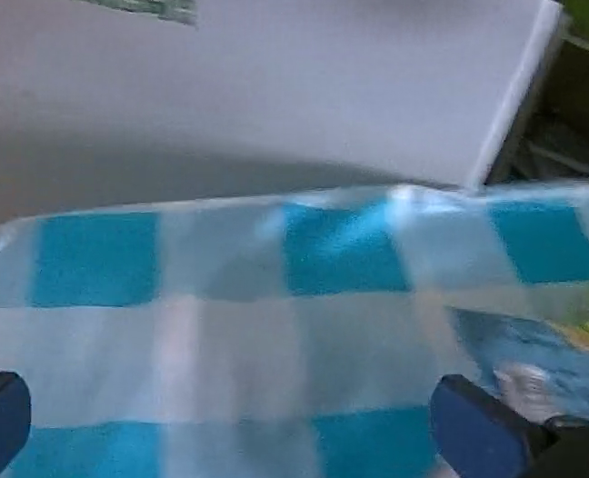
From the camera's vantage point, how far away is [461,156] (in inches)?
12.66

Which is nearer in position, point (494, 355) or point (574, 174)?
point (494, 355)

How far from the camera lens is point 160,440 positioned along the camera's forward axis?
0.759 feet

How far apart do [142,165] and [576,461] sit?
346mm

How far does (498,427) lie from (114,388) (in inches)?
6.66

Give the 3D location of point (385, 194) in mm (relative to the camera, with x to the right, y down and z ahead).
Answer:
(45, -22, 329)

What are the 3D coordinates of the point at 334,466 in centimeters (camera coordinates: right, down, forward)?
(1.5, 8.2, 23.4)

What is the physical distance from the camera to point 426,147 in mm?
323

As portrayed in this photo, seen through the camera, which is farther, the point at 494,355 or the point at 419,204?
the point at 419,204

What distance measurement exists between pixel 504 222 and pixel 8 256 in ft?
0.782

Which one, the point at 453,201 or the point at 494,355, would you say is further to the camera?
the point at 453,201

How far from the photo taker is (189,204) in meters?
0.312

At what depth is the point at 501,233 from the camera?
32.6 centimetres

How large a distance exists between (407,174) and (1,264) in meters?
0.200

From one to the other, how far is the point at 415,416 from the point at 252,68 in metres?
0.177

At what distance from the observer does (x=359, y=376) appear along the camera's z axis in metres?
0.261

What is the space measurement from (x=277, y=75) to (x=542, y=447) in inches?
9.84

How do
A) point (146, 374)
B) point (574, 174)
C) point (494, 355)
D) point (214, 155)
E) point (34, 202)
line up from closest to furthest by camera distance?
point (494, 355)
point (146, 374)
point (214, 155)
point (34, 202)
point (574, 174)

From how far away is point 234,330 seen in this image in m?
0.268

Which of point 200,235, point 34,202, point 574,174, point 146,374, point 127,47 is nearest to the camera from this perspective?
point 146,374

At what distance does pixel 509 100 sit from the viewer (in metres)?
0.289

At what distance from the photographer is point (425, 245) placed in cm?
31.3

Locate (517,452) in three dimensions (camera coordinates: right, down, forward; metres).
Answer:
(0.036, 0.034, 0.102)
